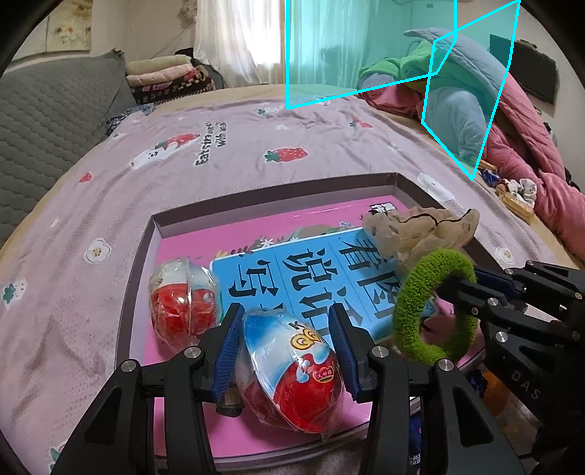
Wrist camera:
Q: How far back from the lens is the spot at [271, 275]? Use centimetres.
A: 18.5
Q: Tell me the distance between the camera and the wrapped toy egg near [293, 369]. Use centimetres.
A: 8.6
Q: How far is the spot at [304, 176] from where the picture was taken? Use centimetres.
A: 30.8
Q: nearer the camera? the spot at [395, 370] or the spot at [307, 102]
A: spot at [395, 370]
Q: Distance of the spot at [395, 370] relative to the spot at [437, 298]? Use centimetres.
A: 12.6
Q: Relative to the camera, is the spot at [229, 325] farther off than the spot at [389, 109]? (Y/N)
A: N
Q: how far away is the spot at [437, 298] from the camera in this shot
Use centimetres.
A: 15.6
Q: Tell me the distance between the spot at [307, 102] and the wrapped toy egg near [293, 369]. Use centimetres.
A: 78.0
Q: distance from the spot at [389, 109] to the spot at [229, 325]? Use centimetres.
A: 92.7
